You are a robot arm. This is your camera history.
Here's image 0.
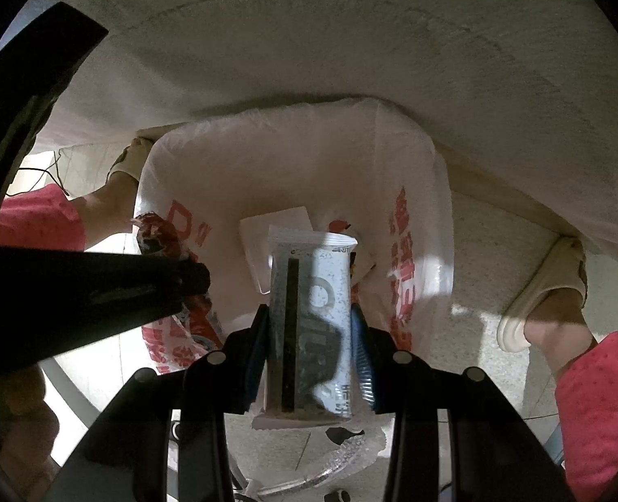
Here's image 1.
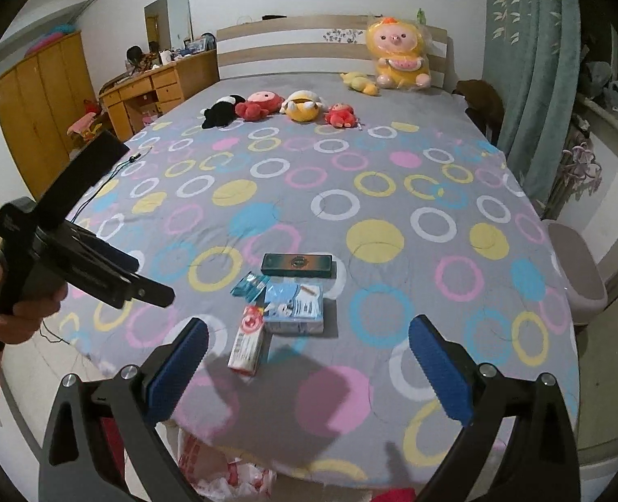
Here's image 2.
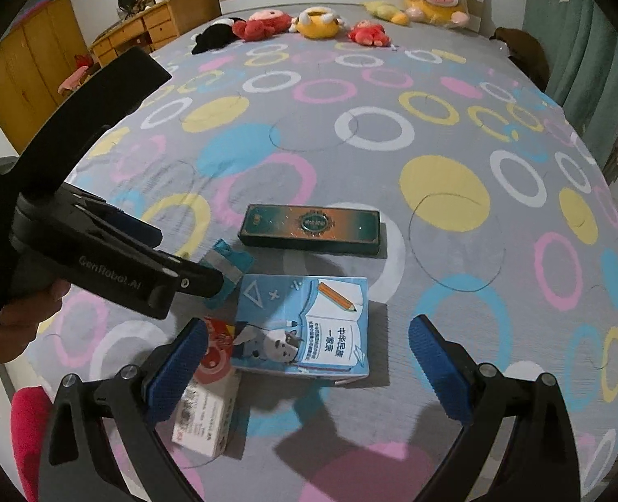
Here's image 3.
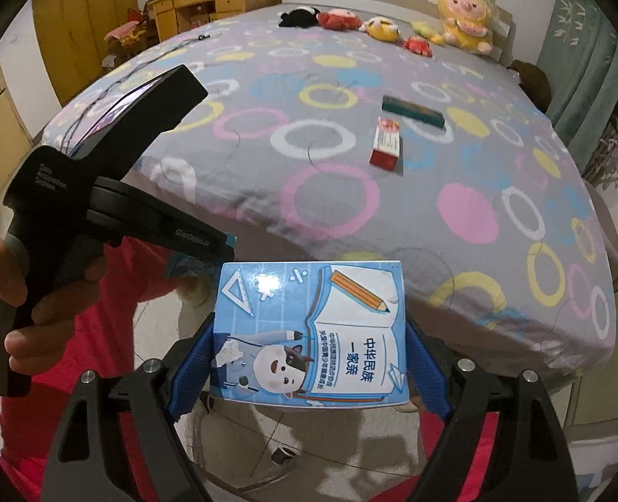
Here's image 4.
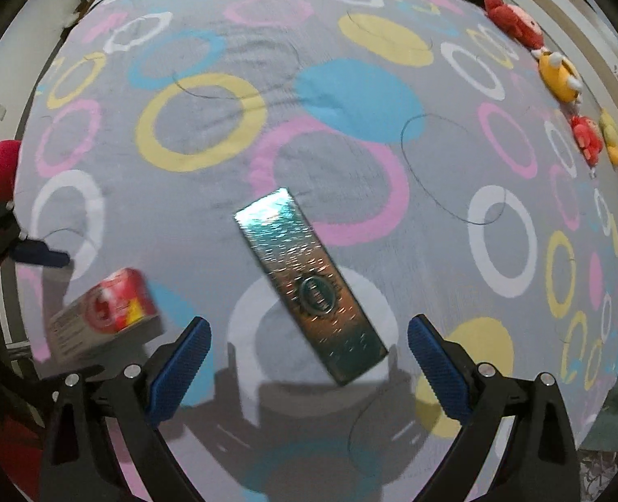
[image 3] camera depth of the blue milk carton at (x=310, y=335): 0.094 meters
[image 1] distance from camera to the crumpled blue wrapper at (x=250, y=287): 0.383 meters
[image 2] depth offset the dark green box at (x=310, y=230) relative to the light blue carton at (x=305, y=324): 0.061 meters
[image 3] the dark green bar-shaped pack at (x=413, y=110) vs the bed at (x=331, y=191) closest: the bed
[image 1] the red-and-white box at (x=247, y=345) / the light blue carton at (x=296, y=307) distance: 0.086 meters
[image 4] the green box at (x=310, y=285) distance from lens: 0.137 meters
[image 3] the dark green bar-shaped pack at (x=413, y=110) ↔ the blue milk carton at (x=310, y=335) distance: 0.424 meters
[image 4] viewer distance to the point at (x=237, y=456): 0.129 meters
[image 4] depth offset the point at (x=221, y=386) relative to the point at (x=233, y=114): -0.027 meters
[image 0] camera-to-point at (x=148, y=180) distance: 0.173 meters
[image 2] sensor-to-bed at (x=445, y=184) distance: 0.241 meters
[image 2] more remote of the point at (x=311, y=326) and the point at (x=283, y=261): the point at (x=283, y=261)
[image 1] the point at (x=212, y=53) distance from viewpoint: 1.521 meters
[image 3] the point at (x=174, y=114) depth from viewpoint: 0.103 meters
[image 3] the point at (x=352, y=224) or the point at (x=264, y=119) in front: the point at (x=352, y=224)
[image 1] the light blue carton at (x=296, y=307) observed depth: 0.340 meters
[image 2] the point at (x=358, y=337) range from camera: 0.139 meters
